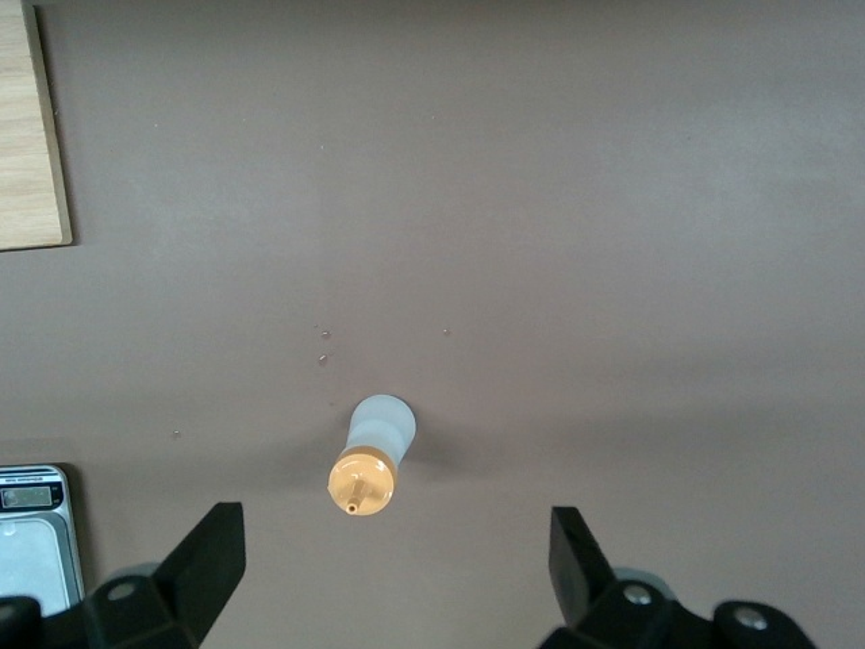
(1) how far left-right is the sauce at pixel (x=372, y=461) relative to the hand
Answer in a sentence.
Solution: To line the gripper up with the sauce at pixel (x=372, y=461), it needs to move 37 mm to the left.
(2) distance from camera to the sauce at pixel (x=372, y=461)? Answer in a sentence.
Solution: The depth of the sauce at pixel (x=372, y=461) is 413 mm.
